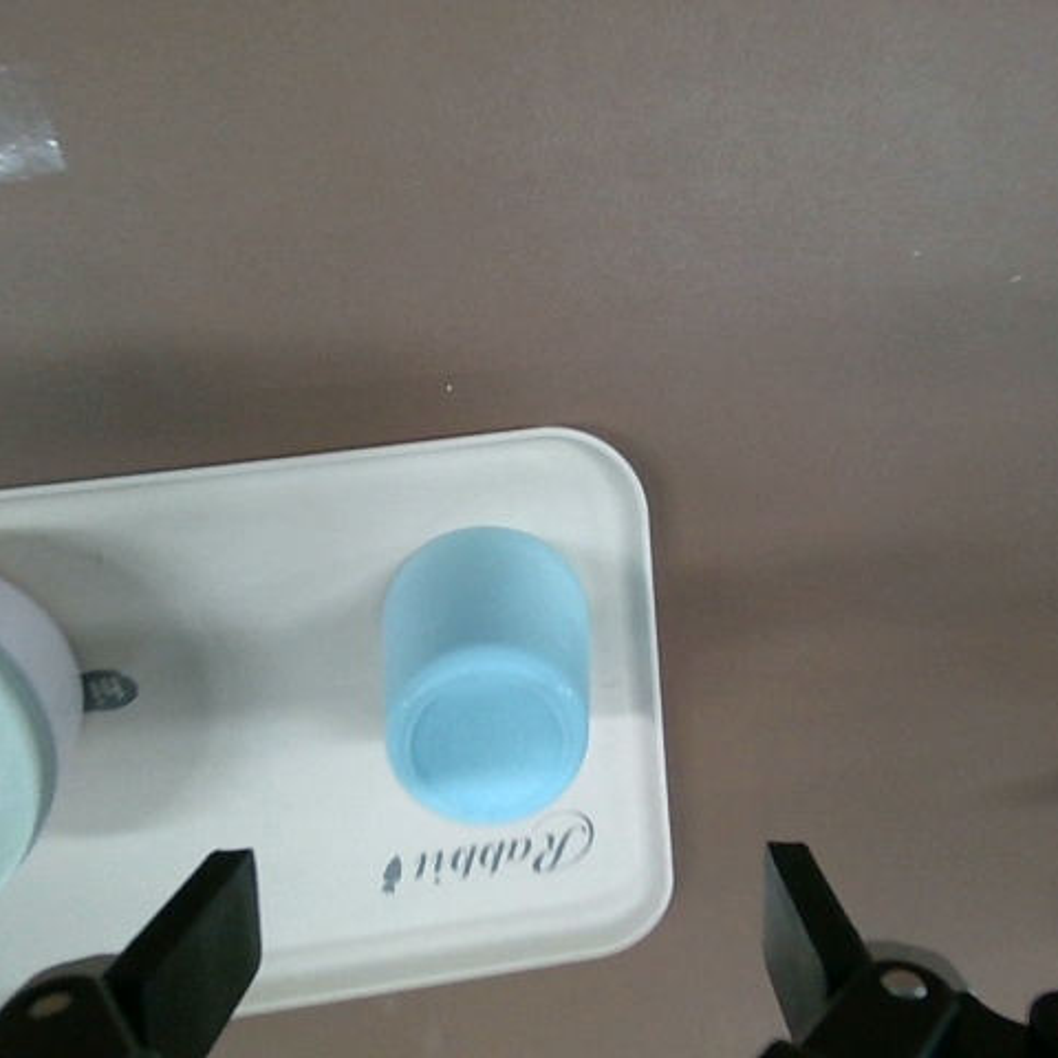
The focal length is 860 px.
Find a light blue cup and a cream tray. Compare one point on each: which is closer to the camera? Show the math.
Light blue cup: pixel (486, 704), depth ~ 23.2 cm
Cream tray: pixel (276, 937), depth ~ 34.4 cm
Comparison: 23.2 < 34.4
Answer: light blue cup
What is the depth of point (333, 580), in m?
0.302
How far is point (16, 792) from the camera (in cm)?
24.9
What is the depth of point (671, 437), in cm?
30.2
